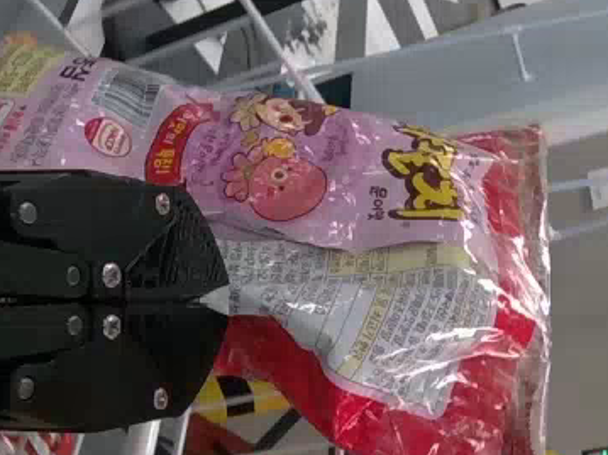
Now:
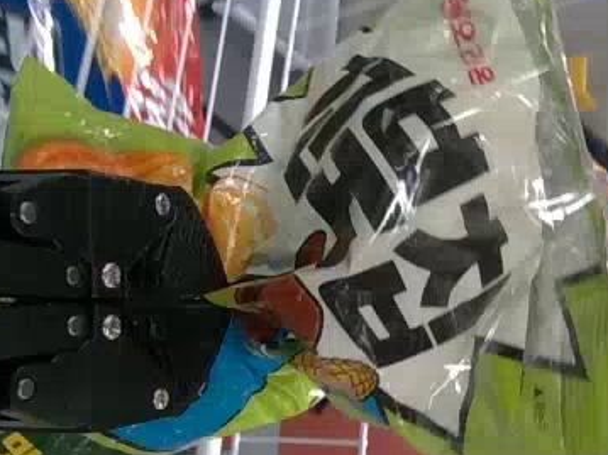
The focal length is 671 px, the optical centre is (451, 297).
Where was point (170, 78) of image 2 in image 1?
hidden
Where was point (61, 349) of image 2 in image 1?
on the gripper
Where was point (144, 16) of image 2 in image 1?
hidden
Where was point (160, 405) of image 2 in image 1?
on the gripper
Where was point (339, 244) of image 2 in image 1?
moved
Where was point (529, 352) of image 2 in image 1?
moved
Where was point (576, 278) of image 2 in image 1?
moved
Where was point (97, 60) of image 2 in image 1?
out of view
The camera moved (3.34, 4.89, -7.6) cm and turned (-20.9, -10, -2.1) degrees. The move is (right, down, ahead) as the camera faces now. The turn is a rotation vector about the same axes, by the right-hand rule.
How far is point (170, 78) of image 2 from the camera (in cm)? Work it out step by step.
In image 1: hidden, so can't triangulate
Depth by eye ≈ 35.3 cm
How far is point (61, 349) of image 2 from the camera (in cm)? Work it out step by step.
In image 1: it moves with the camera, so can't triangulate
Depth by eye ≈ 12.1 cm
